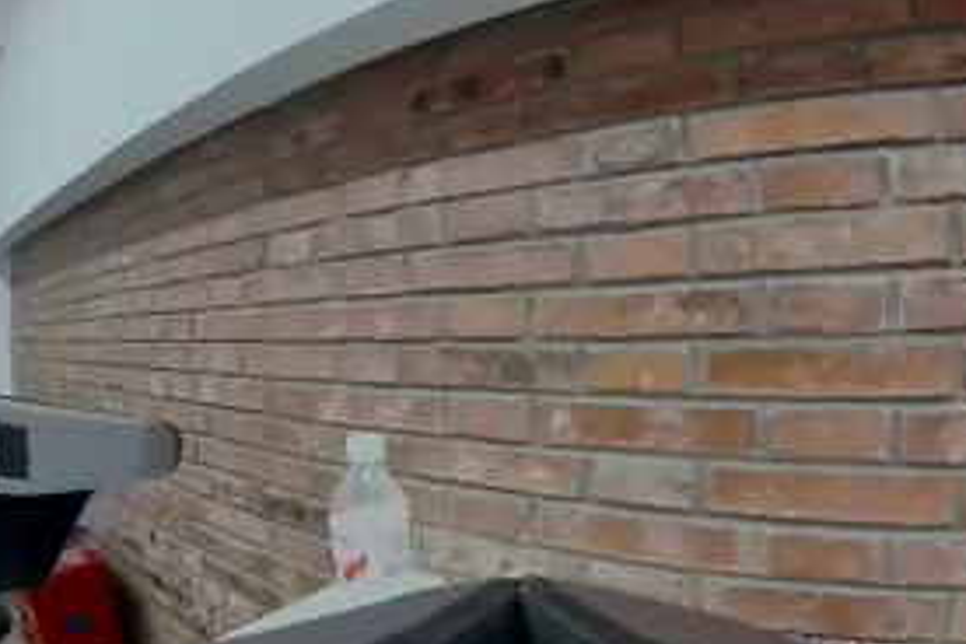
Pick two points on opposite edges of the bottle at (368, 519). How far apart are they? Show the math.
Actual size ~ 11.8 cm
Edge pixels: (360, 434), (374, 574)
Apparent size = sqrt((374 - 360)**2 + (574 - 434)**2) = 141 px
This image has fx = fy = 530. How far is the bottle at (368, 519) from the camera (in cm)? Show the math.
Distance from the camera = focal length * actual size / apparent size = 530 * 11.8 / 141 = 44.4 cm
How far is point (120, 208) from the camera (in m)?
1.12
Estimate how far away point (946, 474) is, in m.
0.39
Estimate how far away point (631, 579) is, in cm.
52.5
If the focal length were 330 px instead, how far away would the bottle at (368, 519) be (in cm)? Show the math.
Distance from the camera = focal length * actual size / apparent size = 330 * 11.8 / 141 = 27.6 cm
